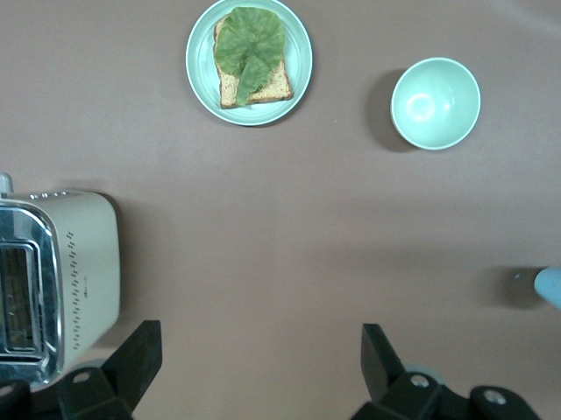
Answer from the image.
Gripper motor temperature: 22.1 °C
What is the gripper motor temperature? 22.1 °C
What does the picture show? A robot gripper's view of a grey surface with a toaster, an empty mint-green bowl, and a plate holding a slice of bread topped with a green leaf.
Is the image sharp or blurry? Mostly sharp
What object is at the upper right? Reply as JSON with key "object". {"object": "bowl"}
What is the true 3D distance from the surface at <292, 134> to the toaster at <57, 280>? ~15.6 in
